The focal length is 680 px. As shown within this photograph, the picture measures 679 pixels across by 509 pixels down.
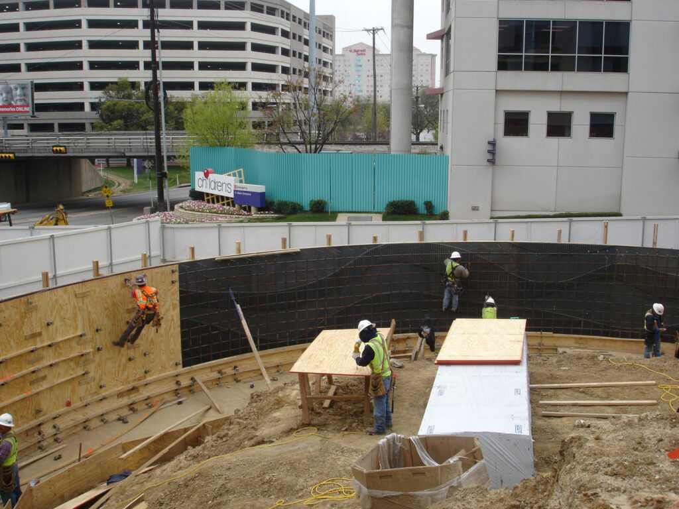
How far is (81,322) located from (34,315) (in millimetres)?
1087

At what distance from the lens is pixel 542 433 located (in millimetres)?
11203

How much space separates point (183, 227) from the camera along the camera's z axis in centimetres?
1908

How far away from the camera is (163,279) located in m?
15.3

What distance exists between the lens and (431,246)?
61.2 feet

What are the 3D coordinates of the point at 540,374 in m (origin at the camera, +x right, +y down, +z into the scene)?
(4.27, 2.56, 14.56)

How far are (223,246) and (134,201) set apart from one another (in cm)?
3842

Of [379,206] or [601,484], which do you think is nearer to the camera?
[601,484]

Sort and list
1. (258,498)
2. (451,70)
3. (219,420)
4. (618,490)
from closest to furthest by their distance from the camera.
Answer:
(618,490)
(258,498)
(219,420)
(451,70)

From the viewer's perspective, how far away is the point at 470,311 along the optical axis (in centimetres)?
1883

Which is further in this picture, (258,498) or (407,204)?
(407,204)

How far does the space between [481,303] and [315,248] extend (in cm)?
491

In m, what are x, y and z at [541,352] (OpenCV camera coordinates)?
(5.53, 2.70, 18.75)

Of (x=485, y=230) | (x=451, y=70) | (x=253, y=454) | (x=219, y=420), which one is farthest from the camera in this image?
(x=451, y=70)

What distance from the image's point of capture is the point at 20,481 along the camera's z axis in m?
11.5

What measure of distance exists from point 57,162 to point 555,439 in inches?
2287

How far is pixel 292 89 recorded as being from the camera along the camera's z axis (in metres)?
48.4

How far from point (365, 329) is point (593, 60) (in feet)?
84.4

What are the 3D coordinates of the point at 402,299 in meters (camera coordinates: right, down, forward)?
(1.71, 1.22, 18.70)

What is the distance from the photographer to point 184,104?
76.4 m

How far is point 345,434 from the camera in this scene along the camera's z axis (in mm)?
11633

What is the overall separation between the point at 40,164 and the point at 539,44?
44902 millimetres

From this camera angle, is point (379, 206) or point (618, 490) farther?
point (379, 206)
